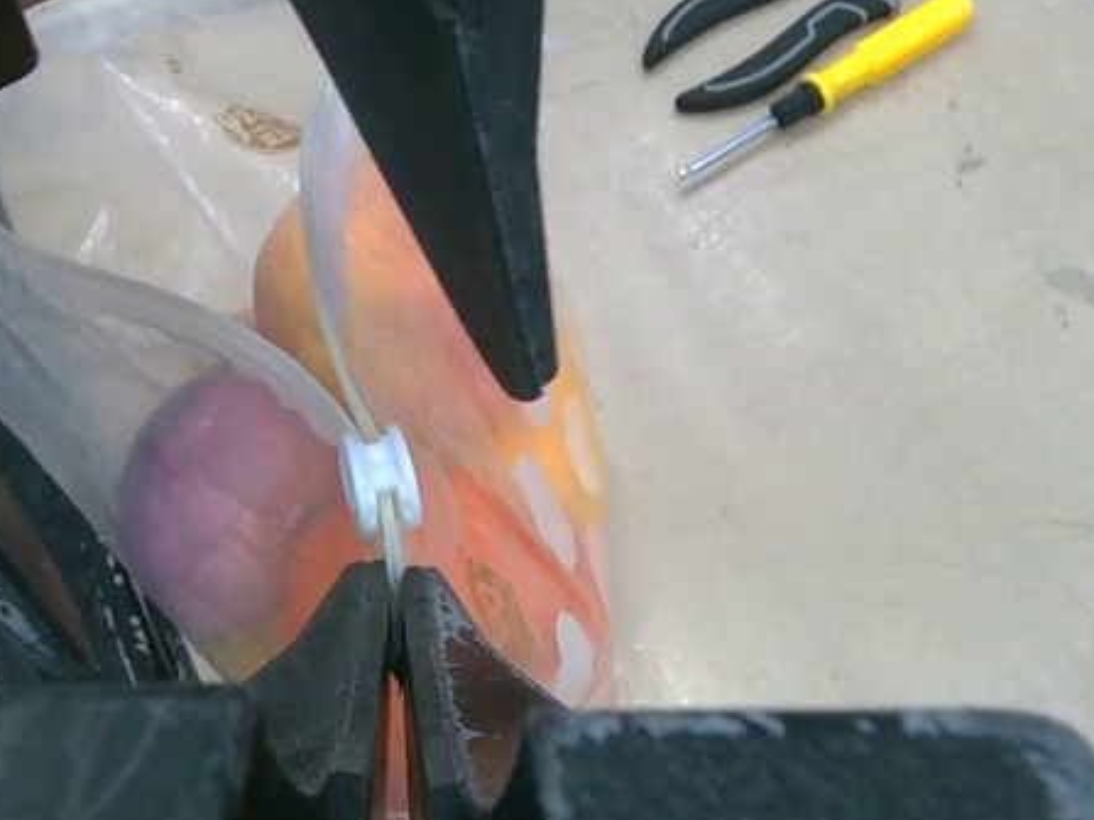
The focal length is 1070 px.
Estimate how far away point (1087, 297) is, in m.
0.409
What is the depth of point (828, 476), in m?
0.398
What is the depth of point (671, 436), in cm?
41.2
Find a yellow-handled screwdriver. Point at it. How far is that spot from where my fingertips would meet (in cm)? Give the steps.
Where the fingertips would meet: pixel (395, 584), depth ≈ 14.6 cm
Yellow-handled screwdriver: pixel (923, 28), depth ≈ 44.1 cm
Ahead = object depth − fingertip depth = 44.1 − 14.6 = 29.5 cm
Right of the fingertips ≈ 21.6 cm
Down from the fingertips ≈ -15.8 cm
Total distance = √(ahead² + right² + down²) = √(29.5² + 21.6² + (-15.8)²) = 39.8 cm
